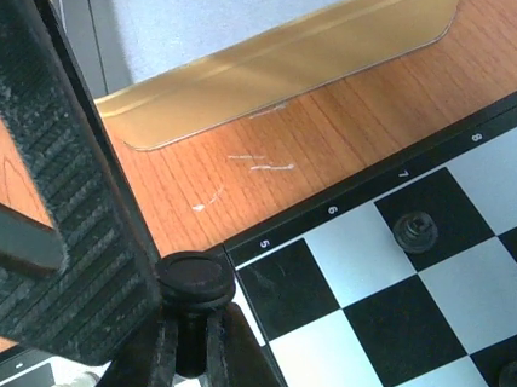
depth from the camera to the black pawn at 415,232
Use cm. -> 17.8 centimetres.
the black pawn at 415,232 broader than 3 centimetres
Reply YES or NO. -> NO.
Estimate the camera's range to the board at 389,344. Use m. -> 0.174 metres.
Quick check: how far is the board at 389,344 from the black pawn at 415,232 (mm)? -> 43 millimetres.
